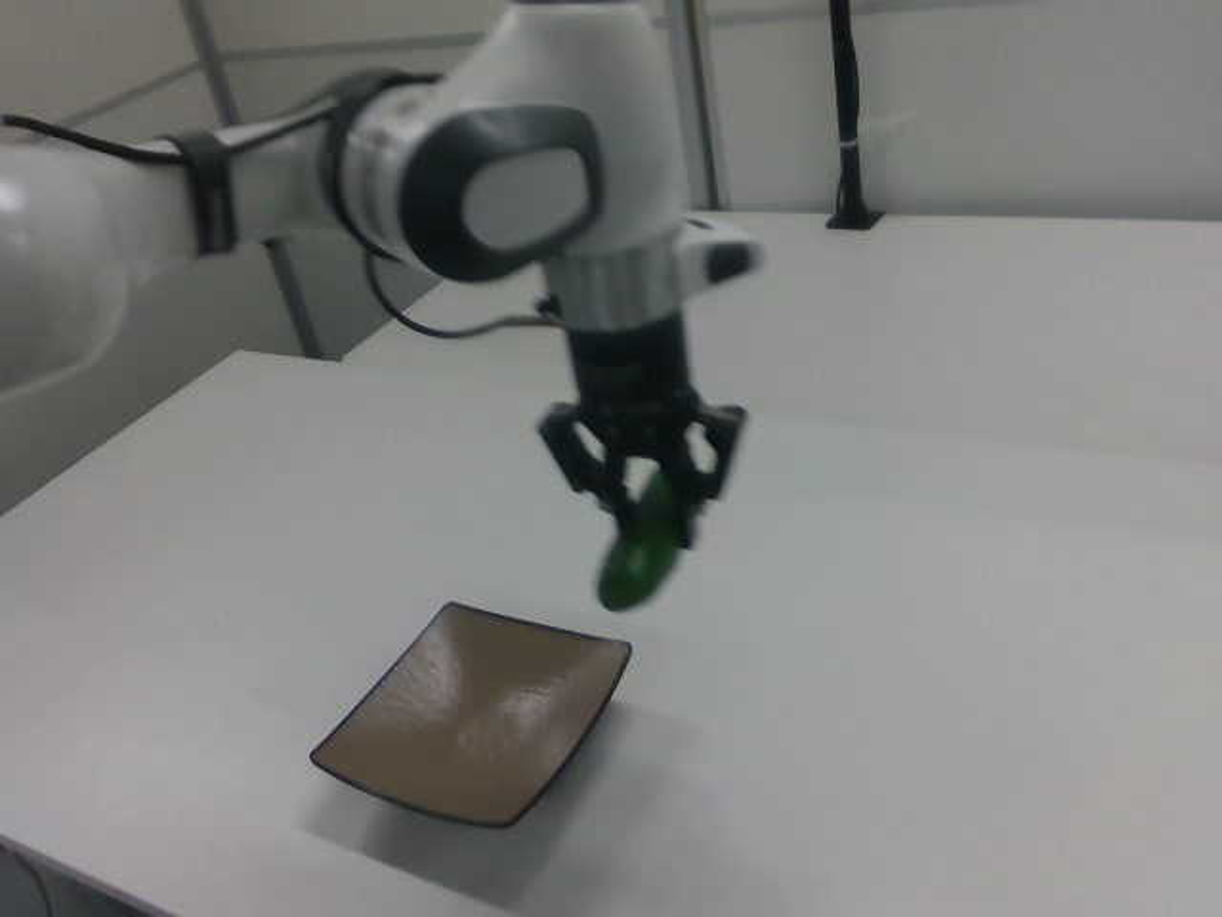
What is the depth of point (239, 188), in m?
0.61
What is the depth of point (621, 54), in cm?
59.4
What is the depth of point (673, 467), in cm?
73.4
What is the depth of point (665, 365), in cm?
68.9
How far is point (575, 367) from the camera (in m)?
0.70
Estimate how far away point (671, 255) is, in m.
0.66
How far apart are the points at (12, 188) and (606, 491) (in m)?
0.41
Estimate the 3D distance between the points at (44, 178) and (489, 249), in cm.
20.0
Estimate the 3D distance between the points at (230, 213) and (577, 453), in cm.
26.8
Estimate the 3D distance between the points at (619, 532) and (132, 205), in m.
0.37
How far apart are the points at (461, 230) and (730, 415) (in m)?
0.23
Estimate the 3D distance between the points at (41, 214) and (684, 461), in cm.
40.6
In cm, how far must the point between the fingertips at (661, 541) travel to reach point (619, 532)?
3.0
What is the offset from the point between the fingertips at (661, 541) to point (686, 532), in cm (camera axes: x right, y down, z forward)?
1.5, -0.8, -2.6
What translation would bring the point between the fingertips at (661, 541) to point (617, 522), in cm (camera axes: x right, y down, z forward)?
-3.0, -1.4, -1.1
